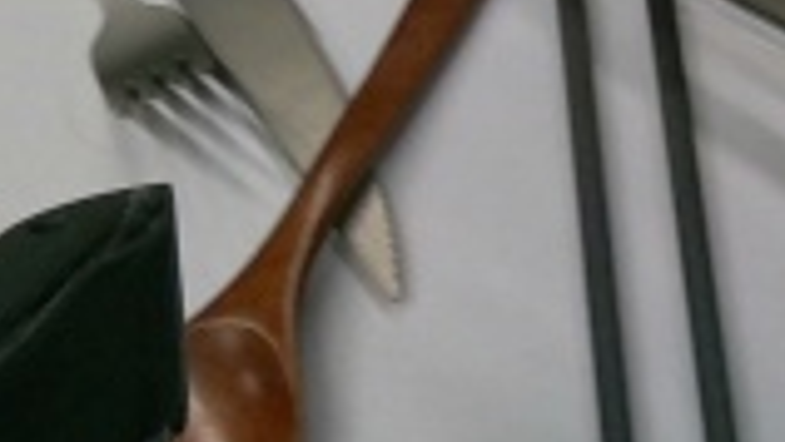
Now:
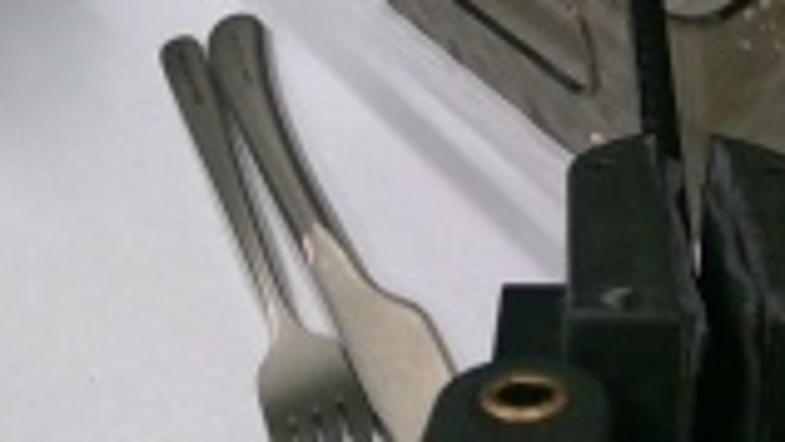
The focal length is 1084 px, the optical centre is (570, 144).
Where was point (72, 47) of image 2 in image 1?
out of view
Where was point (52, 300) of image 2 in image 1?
out of view
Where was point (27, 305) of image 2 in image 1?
out of view
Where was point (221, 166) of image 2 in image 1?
out of view
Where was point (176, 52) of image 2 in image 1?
out of view
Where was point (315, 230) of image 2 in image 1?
out of view
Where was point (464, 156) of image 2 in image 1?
out of view
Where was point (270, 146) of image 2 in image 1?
out of view
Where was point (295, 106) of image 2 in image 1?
out of view
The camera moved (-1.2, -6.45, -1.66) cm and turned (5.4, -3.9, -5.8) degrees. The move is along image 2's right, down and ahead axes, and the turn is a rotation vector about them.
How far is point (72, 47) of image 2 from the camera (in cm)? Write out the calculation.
Match in image 1: out of view, so can't triangulate
Depth ≈ 36.1 cm
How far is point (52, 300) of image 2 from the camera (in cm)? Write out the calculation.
Match in image 1: out of view, so can't triangulate
Depth ≈ 28.8 cm
